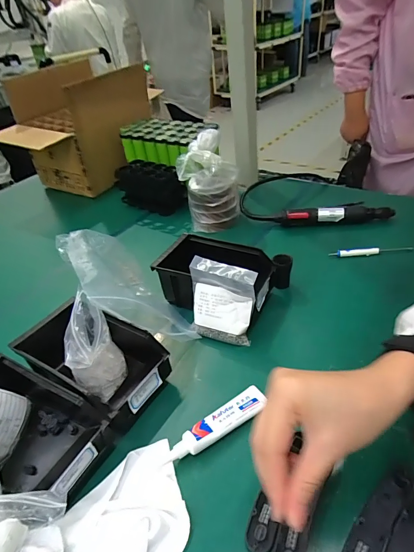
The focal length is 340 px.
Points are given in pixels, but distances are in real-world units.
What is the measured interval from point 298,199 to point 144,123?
17.82 inches

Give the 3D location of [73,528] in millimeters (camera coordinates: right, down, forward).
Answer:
(-126, 240, 312)

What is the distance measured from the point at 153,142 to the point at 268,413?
750 mm

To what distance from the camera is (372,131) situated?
1.052m

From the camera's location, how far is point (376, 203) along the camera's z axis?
75.1 centimetres

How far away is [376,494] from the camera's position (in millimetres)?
308

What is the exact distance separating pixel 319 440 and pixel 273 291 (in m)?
0.357

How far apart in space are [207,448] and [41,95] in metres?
1.004

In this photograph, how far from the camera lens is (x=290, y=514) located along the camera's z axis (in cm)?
21.9

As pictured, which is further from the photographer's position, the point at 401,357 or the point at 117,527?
the point at 117,527

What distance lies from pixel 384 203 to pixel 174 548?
73.8 centimetres

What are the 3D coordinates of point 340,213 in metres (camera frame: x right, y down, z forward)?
(0.278, -0.126, 0.702)

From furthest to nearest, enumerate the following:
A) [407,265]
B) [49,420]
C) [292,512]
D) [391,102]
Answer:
[391,102]
[407,265]
[49,420]
[292,512]

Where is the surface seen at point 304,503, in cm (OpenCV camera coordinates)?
(6.7, 15.7, 22.1)

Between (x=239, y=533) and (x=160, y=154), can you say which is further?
(x=160, y=154)

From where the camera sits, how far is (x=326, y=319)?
0.523 meters

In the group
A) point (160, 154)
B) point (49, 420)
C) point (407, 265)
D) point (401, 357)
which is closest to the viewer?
point (401, 357)

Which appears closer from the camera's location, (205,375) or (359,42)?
(205,375)

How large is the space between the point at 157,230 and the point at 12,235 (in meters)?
0.360

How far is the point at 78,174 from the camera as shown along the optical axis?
93.2 centimetres

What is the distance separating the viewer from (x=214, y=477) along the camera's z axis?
340 mm

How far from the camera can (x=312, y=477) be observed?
0.224 meters

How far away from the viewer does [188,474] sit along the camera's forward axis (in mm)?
343
